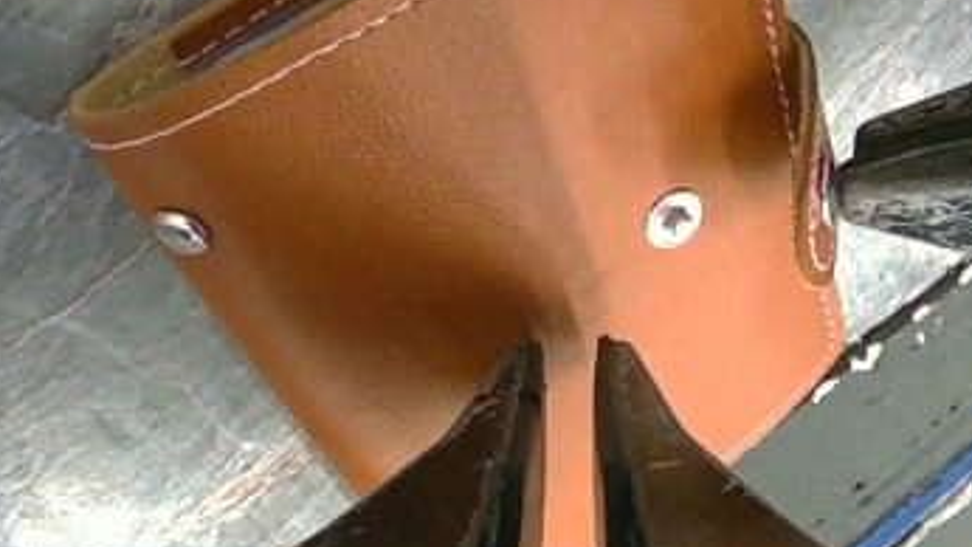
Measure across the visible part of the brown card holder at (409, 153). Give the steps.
True size ≈ 8.1 cm
Edges: (260, 371), (800, 38)
Size in pixels = √((800 - 260)² + (371 - 38)²) = 634 px
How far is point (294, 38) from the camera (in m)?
0.11
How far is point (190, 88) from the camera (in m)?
0.11
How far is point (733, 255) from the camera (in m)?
0.16
